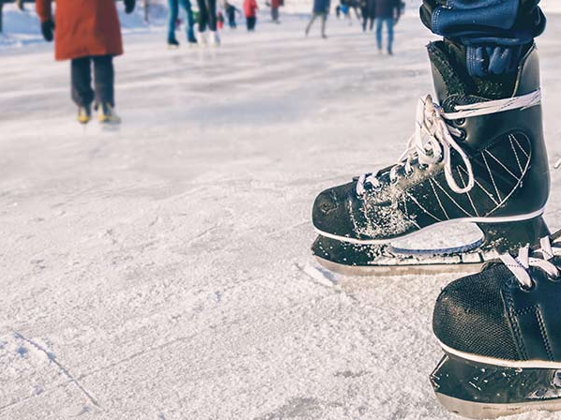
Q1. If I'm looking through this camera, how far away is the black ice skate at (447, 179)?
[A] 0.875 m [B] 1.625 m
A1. [A] 0.875 m

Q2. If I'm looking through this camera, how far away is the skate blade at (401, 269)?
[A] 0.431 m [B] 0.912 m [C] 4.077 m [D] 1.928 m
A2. [B] 0.912 m

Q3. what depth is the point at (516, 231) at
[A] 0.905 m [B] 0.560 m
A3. [A] 0.905 m

